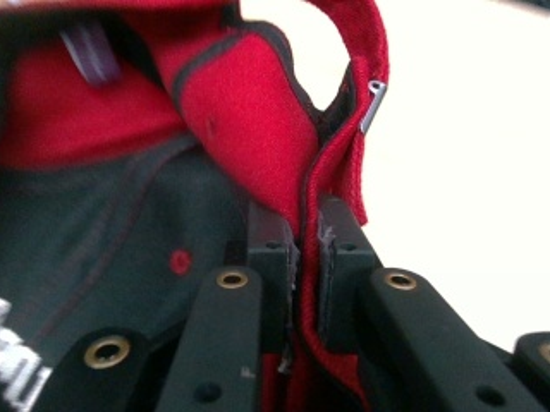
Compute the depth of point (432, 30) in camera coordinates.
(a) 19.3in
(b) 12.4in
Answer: (b) 12.4in
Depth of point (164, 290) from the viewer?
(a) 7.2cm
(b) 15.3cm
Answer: (b) 15.3cm
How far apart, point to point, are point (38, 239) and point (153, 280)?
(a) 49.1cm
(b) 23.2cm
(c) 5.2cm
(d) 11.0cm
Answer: (c) 5.2cm
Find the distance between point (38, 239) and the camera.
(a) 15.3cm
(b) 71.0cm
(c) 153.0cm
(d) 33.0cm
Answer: (a) 15.3cm
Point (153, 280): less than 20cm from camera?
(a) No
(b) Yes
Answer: (b) Yes
